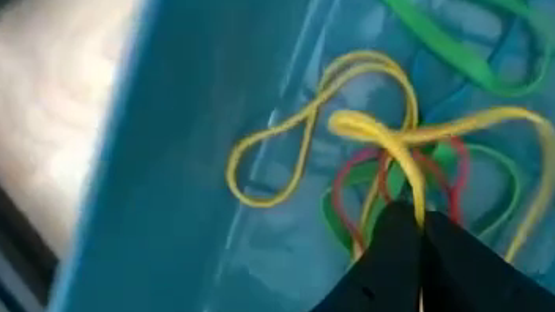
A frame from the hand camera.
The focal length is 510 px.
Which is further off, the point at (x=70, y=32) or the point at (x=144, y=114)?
point at (x=70, y=32)
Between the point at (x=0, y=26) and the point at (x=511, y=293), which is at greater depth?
point at (x=0, y=26)
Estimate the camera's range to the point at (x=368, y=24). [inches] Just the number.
6.5
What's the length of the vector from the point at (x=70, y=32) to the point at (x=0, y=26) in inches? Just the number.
1.0
